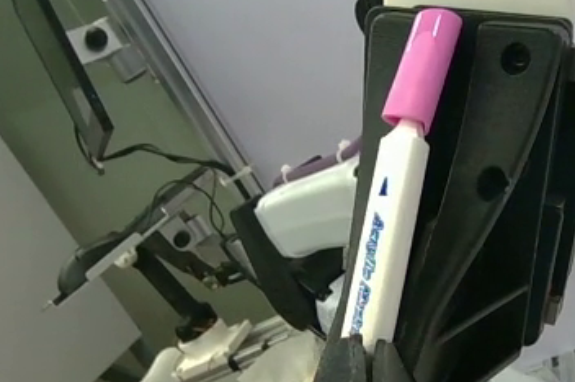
In reality, the pink cap is 0.5 inches wide.
Seen from the camera, the pink cap lies at a depth of 6.4 inches.
